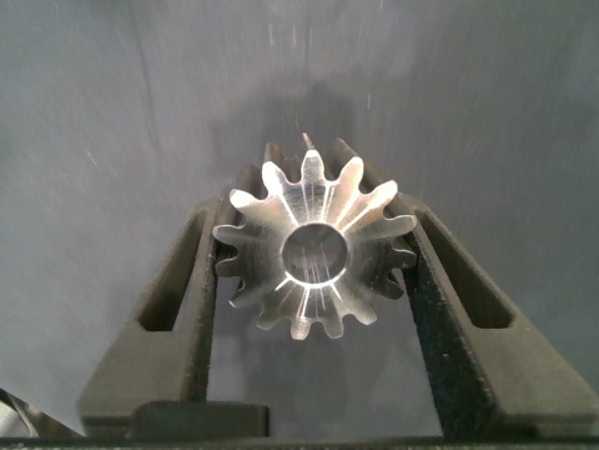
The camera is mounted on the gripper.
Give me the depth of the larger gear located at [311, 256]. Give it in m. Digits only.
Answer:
0.100
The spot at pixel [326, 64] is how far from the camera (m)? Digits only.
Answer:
0.163
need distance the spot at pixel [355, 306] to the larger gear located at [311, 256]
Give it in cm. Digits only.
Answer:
1.7
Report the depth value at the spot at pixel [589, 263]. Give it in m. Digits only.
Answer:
0.183
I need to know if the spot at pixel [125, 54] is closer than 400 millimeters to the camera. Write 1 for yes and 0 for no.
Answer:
1
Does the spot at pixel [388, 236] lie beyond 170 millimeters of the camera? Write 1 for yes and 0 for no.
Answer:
0
